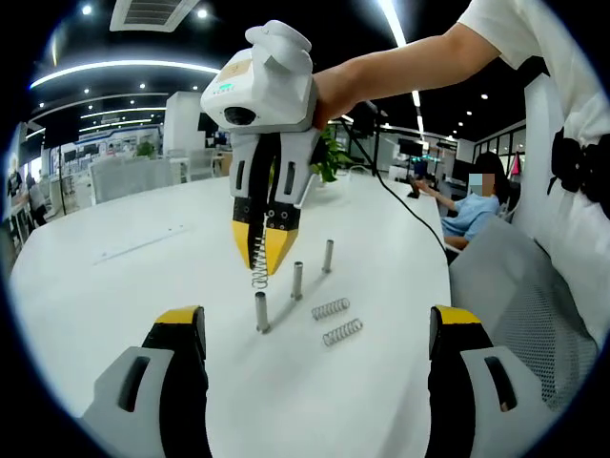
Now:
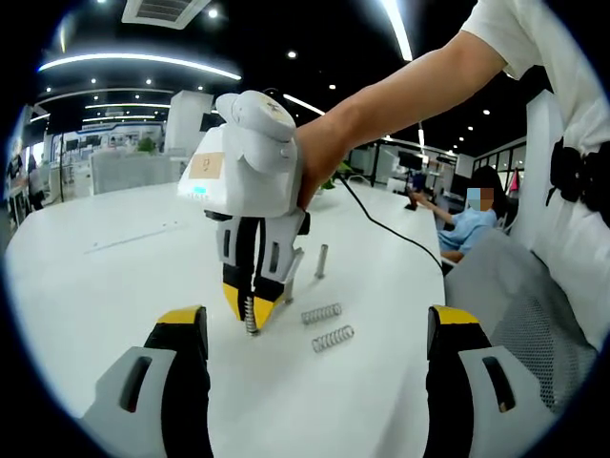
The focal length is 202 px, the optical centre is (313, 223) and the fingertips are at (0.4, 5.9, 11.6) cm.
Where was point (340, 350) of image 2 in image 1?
[349, 343]
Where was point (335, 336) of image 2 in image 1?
[344, 330]
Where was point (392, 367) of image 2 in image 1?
[399, 359]
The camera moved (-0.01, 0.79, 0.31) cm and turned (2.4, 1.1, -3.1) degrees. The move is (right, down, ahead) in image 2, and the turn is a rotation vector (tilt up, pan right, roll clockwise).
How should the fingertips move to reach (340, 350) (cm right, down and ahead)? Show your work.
In image 1: (349, 343)
Lens distortion: too large to triangulate
Depth ~ 19.7 cm
Right of the camera ~ 3.1 cm
Down from the camera ~ 14.4 cm
From the fingertips = (right, down, depth) - fingertips = (3.1, 14.4, 19.7) - (0.4, 5.9, 11.6) = (2.7, 8.5, 8.1) cm
If I closed now, would that point be between the fingertips? no
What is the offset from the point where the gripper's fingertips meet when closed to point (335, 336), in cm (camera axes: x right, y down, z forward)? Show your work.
In image 1: (344, 330)
Lens distortion: too large to triangulate
Depth ~ 21.6 cm
Right of the camera ~ 2.6 cm
Down from the camera ~ 13.6 cm
From the fingertips = (right, down, depth) - fingertips = (2.6, 13.6, 21.6) - (0.4, 5.9, 11.6) = (2.2, 7.7, 10.0) cm
If I closed now, would that point be between the fingertips? no
